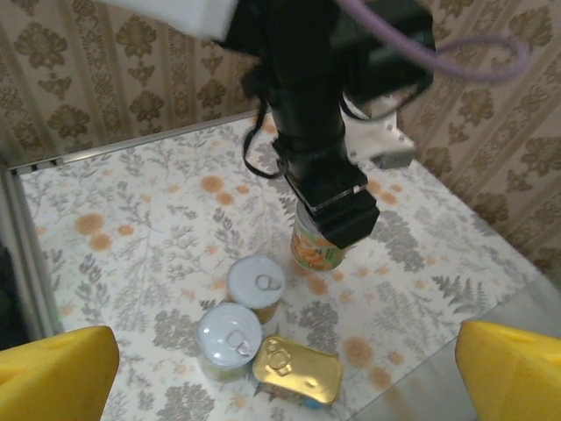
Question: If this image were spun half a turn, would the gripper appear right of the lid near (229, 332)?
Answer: No.

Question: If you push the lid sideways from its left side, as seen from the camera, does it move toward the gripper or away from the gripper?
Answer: Toward the gripper.

